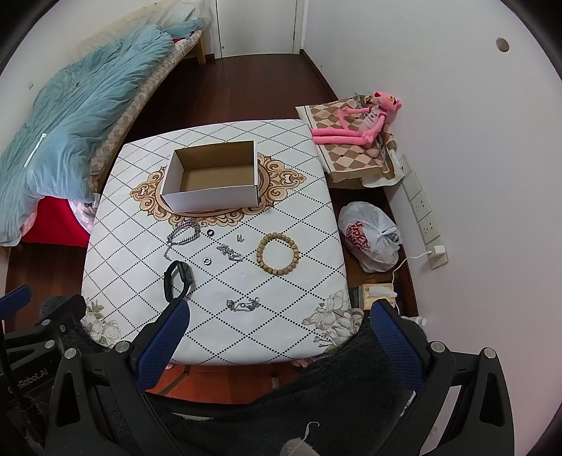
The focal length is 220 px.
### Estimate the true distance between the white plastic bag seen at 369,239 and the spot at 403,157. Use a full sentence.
The actual distance between the white plastic bag seen at 369,239 and the spot at 403,157 is close to 371 mm.

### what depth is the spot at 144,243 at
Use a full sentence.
The camera sees the spot at 144,243 at a depth of 387 mm.

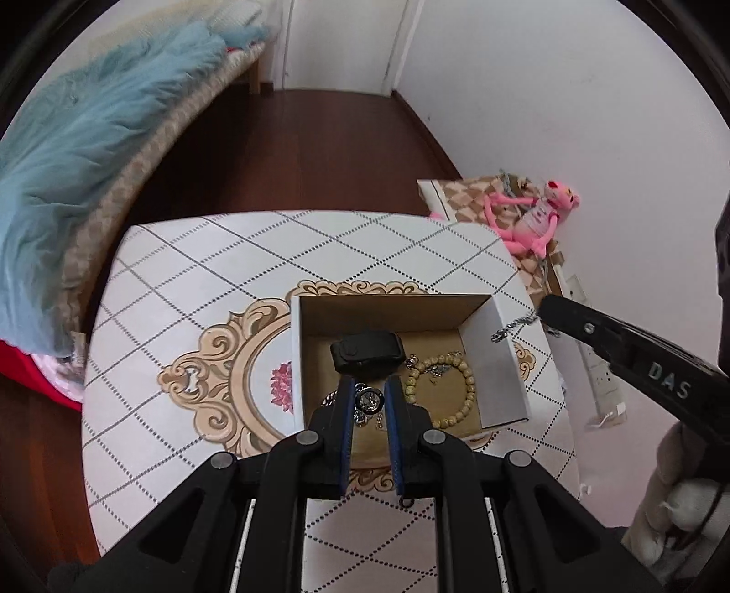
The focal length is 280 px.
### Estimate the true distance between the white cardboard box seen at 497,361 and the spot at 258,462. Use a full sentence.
The actual distance between the white cardboard box seen at 497,361 and the spot at 258,462 is close to 227 mm.

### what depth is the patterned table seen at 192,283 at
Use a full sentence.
The camera sees the patterned table seen at 192,283 at a depth of 266 mm.

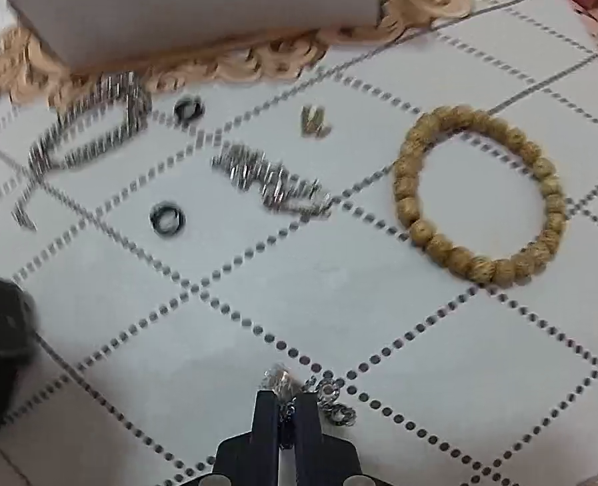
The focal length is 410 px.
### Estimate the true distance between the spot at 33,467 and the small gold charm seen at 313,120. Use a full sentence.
The actual distance between the spot at 33,467 and the small gold charm seen at 313,120 is close to 196 mm.

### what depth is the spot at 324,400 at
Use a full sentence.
The camera sees the spot at 324,400 at a depth of 134 mm.

